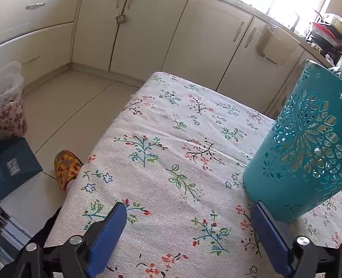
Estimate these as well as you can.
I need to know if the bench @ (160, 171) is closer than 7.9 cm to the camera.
no

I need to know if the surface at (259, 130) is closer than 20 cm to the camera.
no

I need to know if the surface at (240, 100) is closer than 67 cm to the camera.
no

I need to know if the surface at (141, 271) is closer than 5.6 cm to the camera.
no

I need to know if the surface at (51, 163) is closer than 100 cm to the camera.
yes

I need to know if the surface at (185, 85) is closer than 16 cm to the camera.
no

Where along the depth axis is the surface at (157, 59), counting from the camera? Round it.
~102 cm

